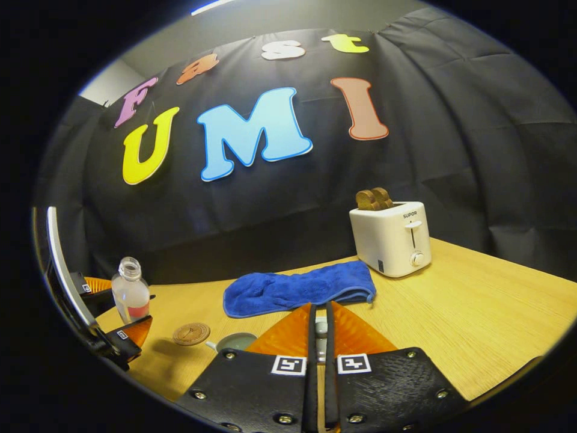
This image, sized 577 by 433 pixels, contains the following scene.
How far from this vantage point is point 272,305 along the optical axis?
34.5 centimetres

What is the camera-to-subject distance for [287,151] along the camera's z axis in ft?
1.825

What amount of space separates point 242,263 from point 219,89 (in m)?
0.761

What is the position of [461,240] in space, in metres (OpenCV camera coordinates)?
(0.590, 0.093, 0.458)

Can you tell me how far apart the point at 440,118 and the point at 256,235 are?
803 mm

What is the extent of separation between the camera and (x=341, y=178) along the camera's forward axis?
0.563m

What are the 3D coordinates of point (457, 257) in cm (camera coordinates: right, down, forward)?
(38.1, 10.5, 30.4)

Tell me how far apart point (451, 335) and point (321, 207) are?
1.611 ft

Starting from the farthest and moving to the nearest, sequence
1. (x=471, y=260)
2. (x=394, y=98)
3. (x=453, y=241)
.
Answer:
(x=394, y=98) → (x=453, y=241) → (x=471, y=260)

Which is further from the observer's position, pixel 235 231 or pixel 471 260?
pixel 235 231

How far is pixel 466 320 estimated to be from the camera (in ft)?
0.420

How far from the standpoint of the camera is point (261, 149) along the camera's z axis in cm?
56.2

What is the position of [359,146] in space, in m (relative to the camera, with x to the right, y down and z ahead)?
(0.225, -0.265, 0.562)

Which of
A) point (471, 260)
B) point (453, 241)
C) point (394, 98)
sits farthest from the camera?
point (394, 98)

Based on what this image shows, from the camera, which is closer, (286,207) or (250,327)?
(250,327)

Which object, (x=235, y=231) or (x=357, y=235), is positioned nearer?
(x=357, y=235)

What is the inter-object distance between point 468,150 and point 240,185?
776mm

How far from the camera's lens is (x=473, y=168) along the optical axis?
396 millimetres

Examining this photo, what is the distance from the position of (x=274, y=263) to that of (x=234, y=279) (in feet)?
0.524

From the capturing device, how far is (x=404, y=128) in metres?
0.552

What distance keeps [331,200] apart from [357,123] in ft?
1.075

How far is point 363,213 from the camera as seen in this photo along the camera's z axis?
419 millimetres

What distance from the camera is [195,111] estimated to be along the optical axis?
1.893ft
